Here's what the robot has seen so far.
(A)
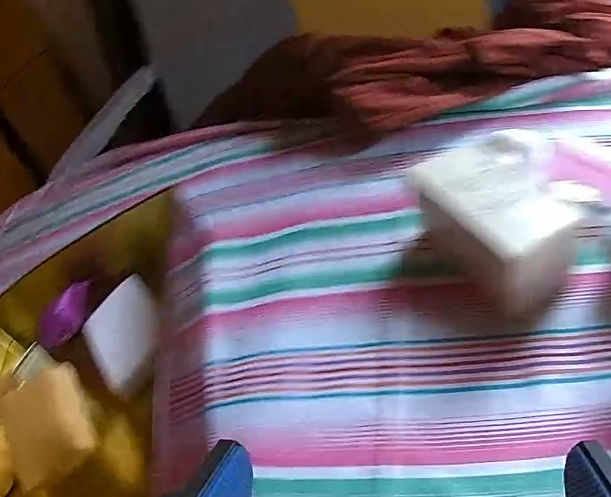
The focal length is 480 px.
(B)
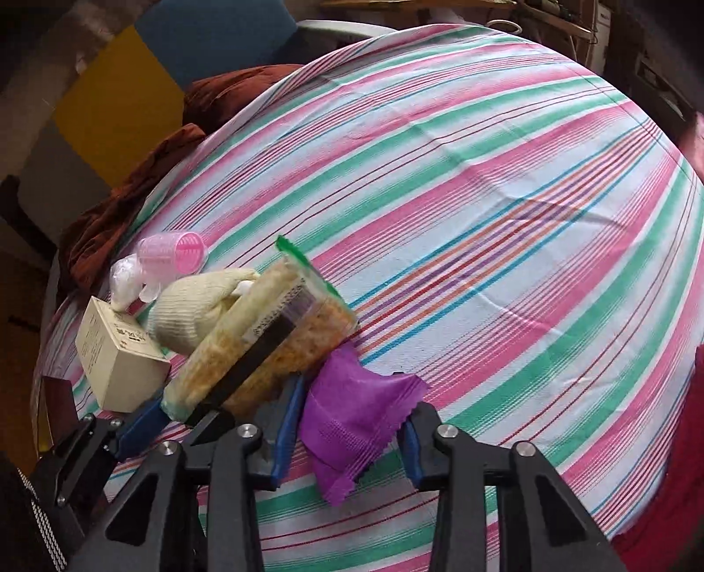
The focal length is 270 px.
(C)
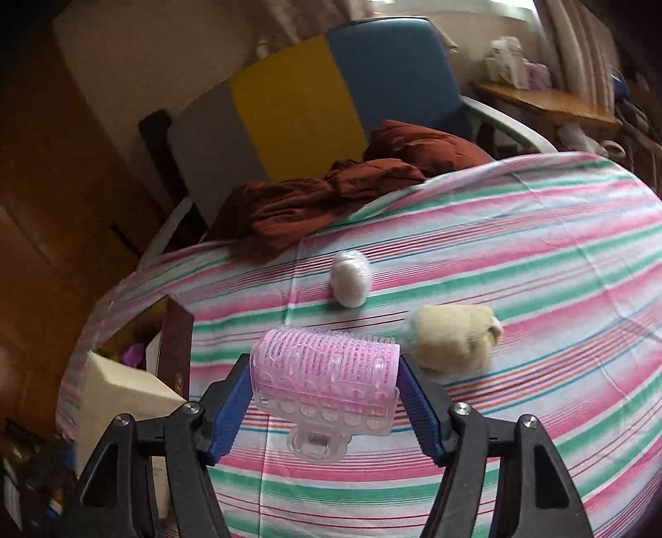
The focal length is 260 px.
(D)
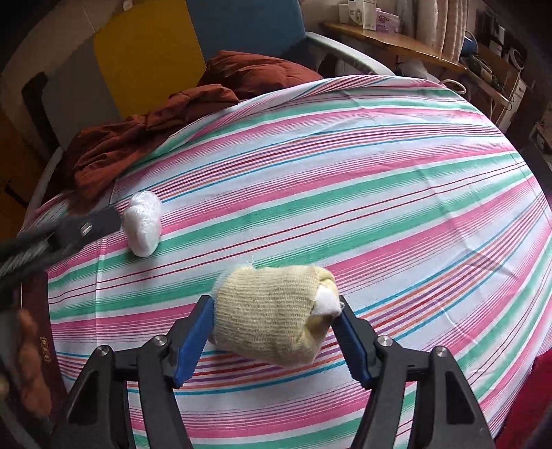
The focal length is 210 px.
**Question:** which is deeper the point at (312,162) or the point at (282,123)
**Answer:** The point at (282,123).

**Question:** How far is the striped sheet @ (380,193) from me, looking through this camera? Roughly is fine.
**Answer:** ~17 cm.

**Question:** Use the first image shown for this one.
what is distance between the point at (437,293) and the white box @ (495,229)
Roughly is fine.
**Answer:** ~6 cm.

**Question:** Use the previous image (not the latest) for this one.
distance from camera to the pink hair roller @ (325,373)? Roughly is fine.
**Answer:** ~11 cm.

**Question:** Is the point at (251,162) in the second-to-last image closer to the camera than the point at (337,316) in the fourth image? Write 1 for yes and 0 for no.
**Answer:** 0

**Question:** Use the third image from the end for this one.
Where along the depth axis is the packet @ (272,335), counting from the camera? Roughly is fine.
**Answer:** ~11 cm.

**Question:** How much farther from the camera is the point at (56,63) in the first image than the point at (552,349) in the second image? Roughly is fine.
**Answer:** 124 cm.

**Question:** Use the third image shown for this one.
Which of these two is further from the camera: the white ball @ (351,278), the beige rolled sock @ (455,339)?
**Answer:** The white ball.

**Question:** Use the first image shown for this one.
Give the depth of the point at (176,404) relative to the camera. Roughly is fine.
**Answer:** ~26 cm.

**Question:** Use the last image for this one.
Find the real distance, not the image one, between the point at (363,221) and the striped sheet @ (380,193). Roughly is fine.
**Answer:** ~4 cm.

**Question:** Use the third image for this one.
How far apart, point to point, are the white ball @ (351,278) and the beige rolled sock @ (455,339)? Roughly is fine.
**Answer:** ~11 cm.

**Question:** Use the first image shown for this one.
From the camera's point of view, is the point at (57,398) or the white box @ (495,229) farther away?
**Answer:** The point at (57,398).

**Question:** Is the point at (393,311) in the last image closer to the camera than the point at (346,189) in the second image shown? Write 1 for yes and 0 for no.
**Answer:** 1

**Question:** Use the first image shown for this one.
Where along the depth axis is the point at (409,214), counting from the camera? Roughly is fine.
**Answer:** ~32 cm.

